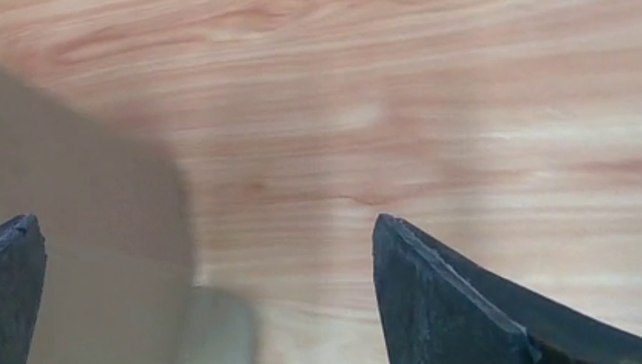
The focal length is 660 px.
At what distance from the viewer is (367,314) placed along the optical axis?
0.33 meters

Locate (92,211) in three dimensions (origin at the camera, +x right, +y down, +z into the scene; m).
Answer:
(-0.092, 0.012, 0.255)

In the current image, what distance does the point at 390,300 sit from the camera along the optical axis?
13.8 cm

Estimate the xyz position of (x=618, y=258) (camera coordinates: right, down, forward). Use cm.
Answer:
(12.4, 3.2, 30.7)

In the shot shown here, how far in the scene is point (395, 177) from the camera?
1.104ft

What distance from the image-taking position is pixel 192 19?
0.38 meters

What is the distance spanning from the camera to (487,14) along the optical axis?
1.128ft

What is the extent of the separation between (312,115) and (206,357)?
137mm

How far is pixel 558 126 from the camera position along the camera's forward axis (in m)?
0.33

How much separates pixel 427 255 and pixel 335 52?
25.2 cm

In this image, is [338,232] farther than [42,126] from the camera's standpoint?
Yes

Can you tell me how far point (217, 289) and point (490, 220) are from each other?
0.14 m

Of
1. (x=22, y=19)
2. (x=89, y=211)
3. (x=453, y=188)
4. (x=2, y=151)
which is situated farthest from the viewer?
(x=22, y=19)

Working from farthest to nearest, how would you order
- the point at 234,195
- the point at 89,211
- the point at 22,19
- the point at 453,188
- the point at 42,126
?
the point at 22,19
the point at 234,195
the point at 453,188
the point at 89,211
the point at 42,126

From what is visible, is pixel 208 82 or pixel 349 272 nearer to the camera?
pixel 349 272

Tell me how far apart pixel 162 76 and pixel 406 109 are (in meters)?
0.14

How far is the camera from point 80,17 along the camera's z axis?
40.5 cm

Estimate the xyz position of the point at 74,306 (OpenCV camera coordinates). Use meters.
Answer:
(-0.095, 0.048, 0.243)

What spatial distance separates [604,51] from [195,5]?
0.711 feet

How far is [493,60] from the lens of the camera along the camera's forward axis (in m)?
0.34

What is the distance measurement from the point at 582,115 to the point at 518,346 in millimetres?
263

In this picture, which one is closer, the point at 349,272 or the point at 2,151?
the point at 2,151

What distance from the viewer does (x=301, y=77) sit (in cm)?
35.9
